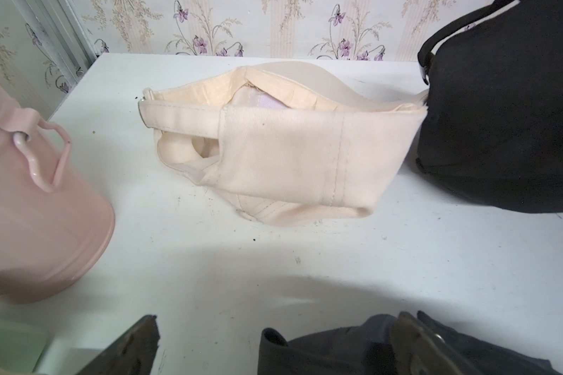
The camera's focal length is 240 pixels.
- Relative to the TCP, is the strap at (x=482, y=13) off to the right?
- Yes.
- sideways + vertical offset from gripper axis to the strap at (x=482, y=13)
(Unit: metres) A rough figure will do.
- Right: 0.15 metres, then up: 0.12 metres.
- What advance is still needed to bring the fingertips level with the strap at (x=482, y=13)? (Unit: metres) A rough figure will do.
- 0.14 metres.
